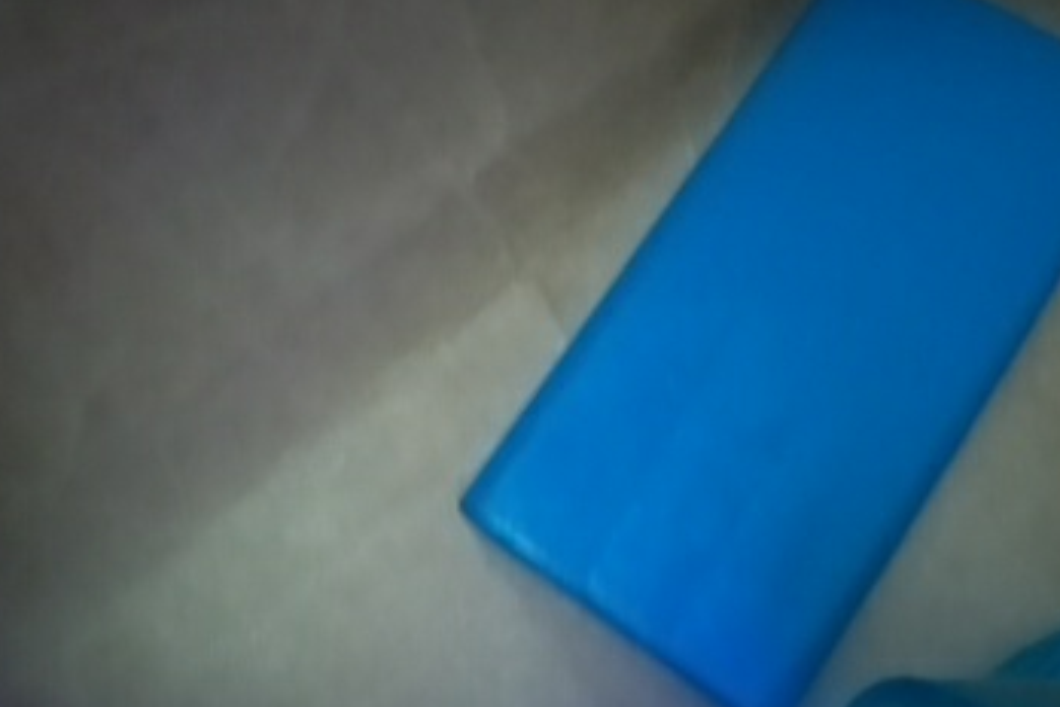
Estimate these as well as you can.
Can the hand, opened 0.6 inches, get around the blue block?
Nope.

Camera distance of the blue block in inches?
3.1 inches.

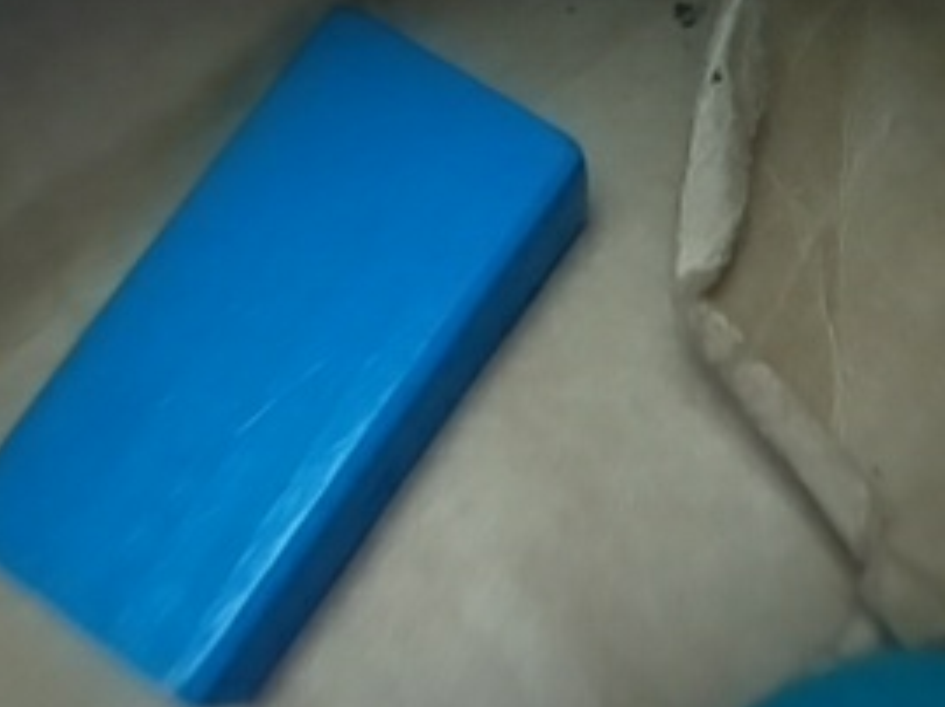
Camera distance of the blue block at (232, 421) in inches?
4.1 inches.

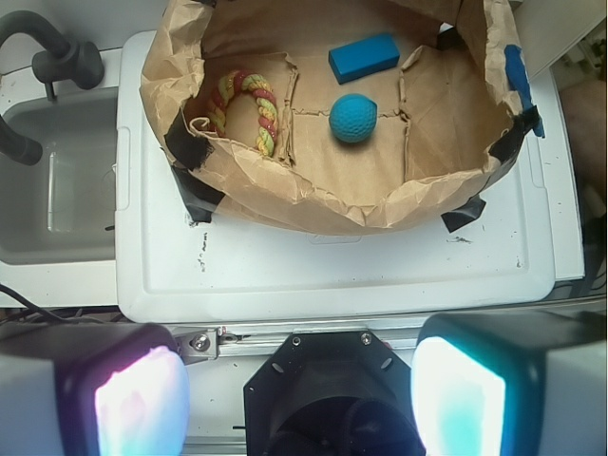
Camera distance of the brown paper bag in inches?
11.5 inches.

